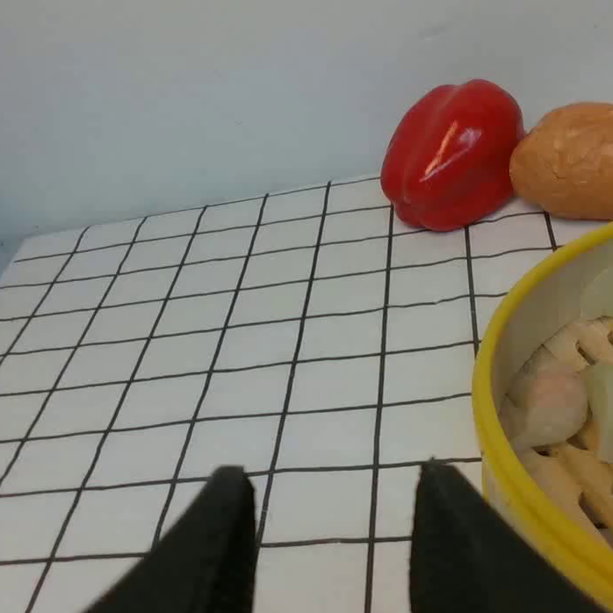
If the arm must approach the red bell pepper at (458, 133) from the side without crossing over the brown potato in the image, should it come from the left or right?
left

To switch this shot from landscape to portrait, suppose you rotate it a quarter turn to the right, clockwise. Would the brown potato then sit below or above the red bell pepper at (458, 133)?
below

